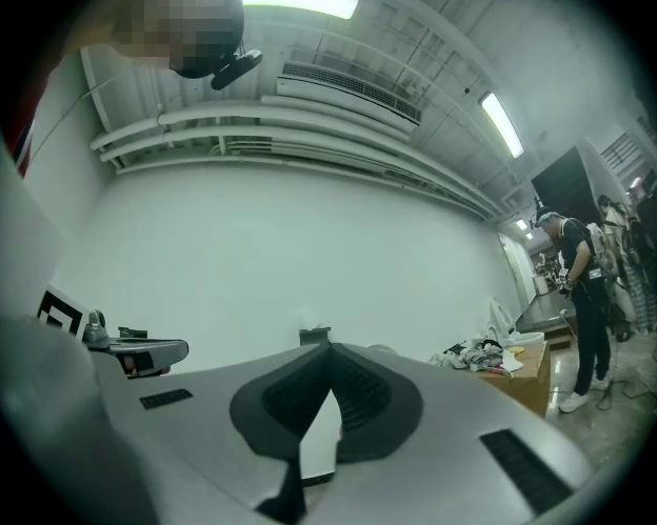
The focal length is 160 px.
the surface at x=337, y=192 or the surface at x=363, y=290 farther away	The surface at x=337, y=192.
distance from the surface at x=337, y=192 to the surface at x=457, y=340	1.98 metres.
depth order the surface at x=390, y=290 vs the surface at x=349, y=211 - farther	The surface at x=349, y=211.
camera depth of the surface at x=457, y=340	1.29 metres.
